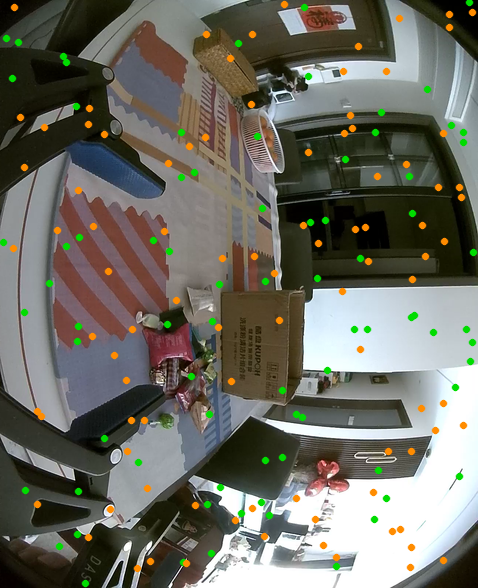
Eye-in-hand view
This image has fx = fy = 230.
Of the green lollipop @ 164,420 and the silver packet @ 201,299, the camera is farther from the silver packet.
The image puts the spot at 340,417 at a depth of 272.9 centimetres.
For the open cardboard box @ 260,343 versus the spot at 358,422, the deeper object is the spot at 358,422.
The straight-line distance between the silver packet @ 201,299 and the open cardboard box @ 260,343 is 14.7 centimetres.
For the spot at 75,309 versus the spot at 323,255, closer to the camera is the spot at 75,309.
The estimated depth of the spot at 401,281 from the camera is 121.1 centimetres.
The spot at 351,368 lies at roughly 137.9 centimetres from the camera.
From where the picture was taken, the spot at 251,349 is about 44.0 centimetres away.
